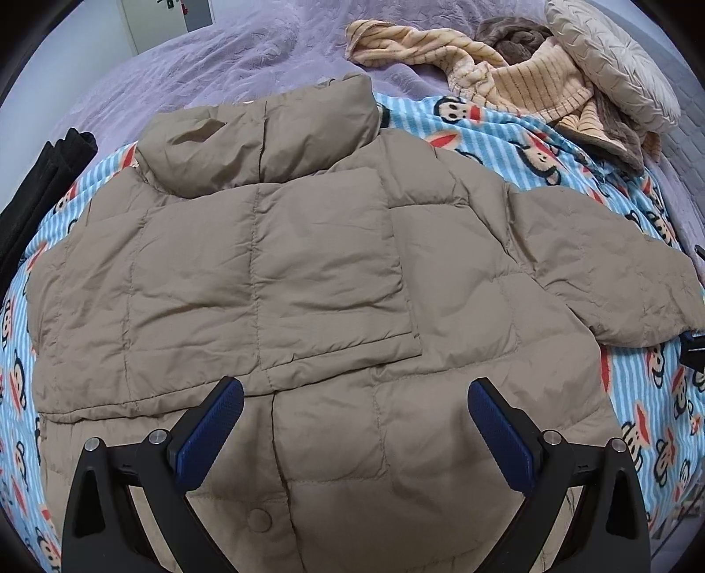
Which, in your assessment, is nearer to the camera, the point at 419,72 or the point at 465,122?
the point at 465,122

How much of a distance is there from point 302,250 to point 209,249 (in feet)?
0.206

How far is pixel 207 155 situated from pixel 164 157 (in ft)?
0.143

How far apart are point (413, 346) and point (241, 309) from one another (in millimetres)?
104

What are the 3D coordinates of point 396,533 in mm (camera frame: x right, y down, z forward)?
(22, 122, 103)

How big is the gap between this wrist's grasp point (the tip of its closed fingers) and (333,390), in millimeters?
22

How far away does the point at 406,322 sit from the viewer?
16.1 cm

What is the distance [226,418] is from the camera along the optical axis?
9.3 centimetres

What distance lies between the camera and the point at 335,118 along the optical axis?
0.185 metres

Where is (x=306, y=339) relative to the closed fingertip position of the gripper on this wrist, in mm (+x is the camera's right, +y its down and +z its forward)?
(-26, -13, 19)

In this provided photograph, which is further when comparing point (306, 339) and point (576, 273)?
point (576, 273)

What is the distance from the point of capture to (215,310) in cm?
14.7

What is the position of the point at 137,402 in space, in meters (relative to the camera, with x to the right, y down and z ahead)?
(-0.139, 0.065, 0.124)

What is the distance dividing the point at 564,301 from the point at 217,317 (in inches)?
9.57

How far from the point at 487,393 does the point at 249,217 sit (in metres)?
0.172

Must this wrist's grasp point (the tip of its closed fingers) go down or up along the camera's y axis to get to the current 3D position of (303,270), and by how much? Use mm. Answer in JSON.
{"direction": "up", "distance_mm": 53}

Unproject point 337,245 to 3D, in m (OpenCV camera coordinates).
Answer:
(-0.011, -0.035, 0.165)

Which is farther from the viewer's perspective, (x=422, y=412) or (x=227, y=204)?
(x=227, y=204)

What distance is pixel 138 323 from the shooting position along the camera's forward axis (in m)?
0.135

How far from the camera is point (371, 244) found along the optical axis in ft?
0.547

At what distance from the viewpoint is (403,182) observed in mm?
196

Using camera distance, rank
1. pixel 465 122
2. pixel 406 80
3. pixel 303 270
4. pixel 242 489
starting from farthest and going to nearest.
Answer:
pixel 406 80, pixel 465 122, pixel 303 270, pixel 242 489

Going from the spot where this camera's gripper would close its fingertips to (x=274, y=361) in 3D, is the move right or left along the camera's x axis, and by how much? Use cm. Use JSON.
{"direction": "left", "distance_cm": 4.4}

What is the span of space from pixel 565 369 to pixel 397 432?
0.406ft

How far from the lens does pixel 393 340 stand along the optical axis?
0.156 meters

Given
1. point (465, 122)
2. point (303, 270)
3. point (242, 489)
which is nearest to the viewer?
point (242, 489)

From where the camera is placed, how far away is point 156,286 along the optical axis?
0.473ft
